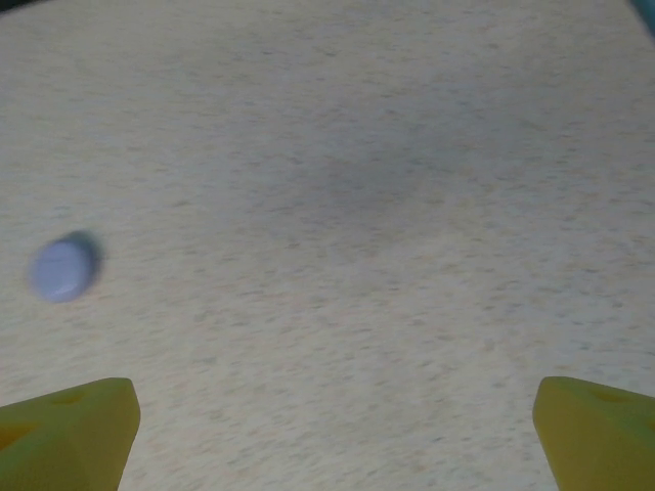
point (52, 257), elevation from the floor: 20 millimeters.
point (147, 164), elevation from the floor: 0 millimeters.
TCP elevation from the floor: 182 millimeters.
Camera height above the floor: 280 millimeters.
